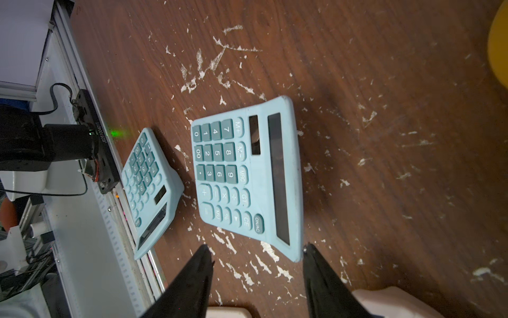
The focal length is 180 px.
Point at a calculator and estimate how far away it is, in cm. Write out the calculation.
Pixel: (152, 182)
Edges: (143, 129), (161, 235)
Apparent size = √((161 - 143)² + (235 - 129)²) = 108 px
Real size ≈ 14.7 cm
Depth = focal length · real size / apparent size = 180 · 14.7 / 108 = 24.5 cm
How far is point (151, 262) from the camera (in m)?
0.324
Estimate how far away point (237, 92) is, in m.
0.196
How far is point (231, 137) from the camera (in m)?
0.176
